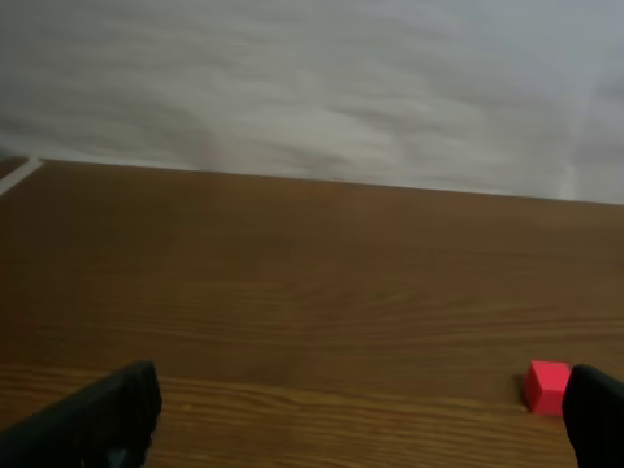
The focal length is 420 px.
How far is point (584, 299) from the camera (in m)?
0.42
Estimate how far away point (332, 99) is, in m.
0.60
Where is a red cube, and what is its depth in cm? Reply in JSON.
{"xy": [549, 375], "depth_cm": 30.5}
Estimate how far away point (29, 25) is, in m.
0.58
